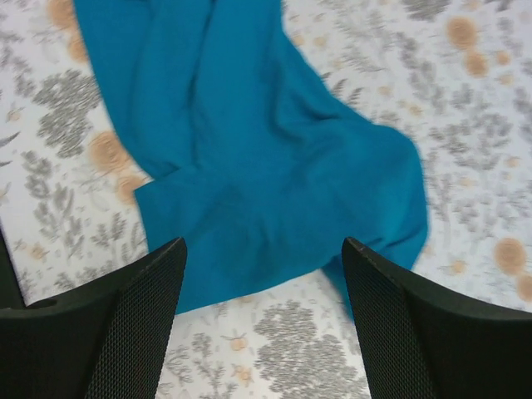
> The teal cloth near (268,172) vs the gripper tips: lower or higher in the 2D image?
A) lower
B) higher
B
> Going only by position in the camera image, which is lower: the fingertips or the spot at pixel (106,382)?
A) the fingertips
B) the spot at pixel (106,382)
B
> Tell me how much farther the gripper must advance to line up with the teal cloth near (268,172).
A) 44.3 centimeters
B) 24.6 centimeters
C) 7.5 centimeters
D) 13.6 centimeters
D
